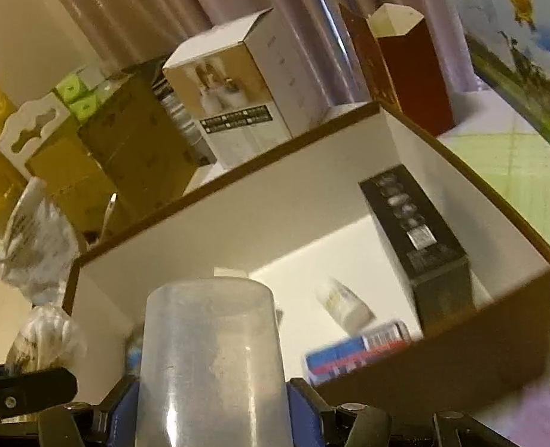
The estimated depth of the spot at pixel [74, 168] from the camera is 113 centimetres.
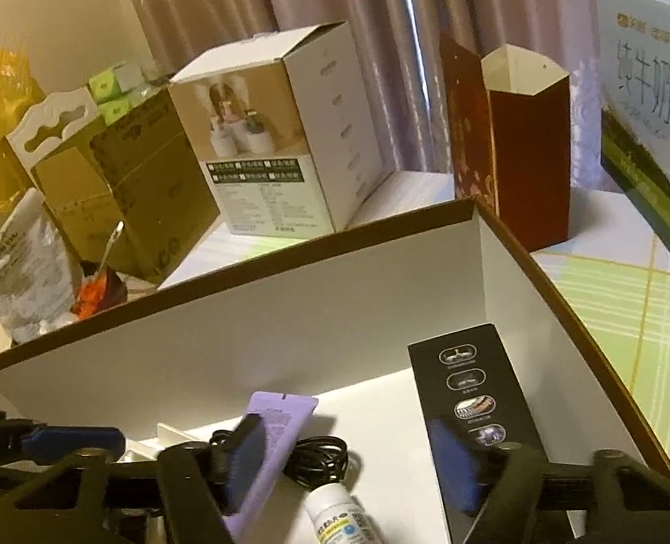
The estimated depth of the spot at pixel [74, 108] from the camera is 120 centimetres.
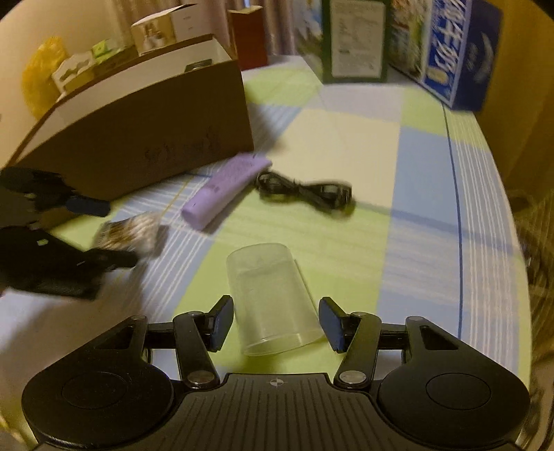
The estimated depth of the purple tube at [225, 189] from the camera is 24 centimetres.
